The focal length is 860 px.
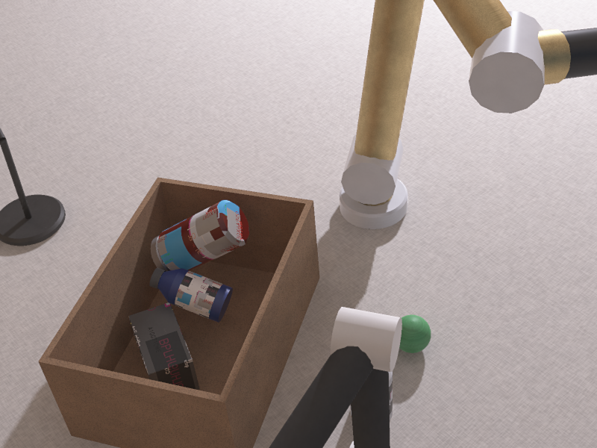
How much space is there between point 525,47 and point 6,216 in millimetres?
978

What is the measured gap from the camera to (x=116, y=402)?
3.702 ft

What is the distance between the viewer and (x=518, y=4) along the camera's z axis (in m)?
2.026

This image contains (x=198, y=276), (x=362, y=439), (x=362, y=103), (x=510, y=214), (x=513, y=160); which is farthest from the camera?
(x=513, y=160)

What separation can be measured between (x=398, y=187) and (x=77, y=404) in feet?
2.201

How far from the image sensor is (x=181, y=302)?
1280 mm

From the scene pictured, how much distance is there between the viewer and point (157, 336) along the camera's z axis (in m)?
1.259

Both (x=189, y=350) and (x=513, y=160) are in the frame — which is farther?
(x=513, y=160)

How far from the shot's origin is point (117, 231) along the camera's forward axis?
1.545 m

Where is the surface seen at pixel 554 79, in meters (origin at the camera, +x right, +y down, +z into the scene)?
(0.331, -0.187, 1.114)

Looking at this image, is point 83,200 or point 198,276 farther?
point 83,200

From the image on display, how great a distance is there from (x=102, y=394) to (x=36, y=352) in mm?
276

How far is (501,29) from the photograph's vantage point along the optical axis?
108.6cm

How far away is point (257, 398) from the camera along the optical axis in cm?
117.8

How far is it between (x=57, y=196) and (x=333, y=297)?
591 mm

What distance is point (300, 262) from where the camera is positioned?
1.290 metres

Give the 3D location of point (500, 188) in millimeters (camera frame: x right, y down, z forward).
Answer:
(364, -64, 1554)
